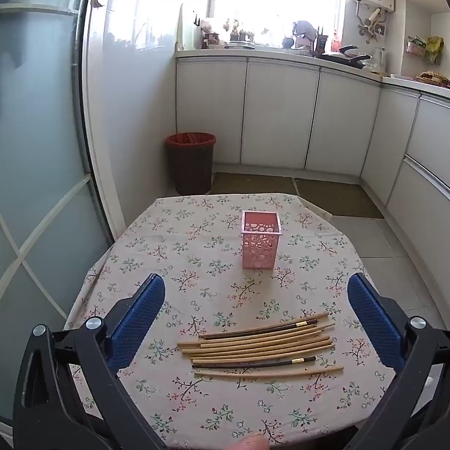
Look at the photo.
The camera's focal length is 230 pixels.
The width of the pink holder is 6.9 cm.
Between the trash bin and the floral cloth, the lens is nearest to the floral cloth.
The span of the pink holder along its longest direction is 11.9 cm.
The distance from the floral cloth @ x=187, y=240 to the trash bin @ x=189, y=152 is 63.5 cm.
